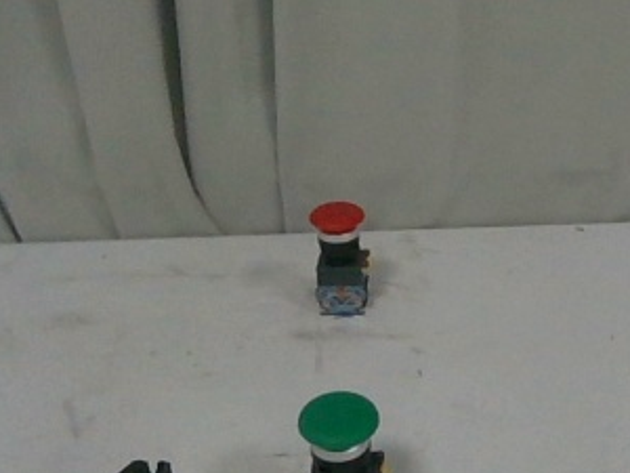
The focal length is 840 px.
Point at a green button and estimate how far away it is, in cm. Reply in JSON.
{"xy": [341, 419], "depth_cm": 39.4}
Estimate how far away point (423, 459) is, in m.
0.479
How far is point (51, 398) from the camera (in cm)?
53.8
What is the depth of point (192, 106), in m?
0.635
